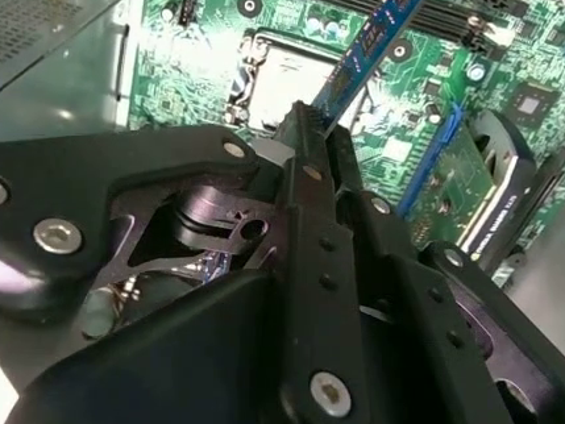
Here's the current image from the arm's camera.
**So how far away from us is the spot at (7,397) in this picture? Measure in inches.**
2.6 in

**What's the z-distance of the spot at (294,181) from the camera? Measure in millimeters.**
117 mm

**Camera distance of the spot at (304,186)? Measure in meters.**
0.116 m

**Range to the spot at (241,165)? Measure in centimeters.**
11.3 cm

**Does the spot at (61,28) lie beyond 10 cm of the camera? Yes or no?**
yes

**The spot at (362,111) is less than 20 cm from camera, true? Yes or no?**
no

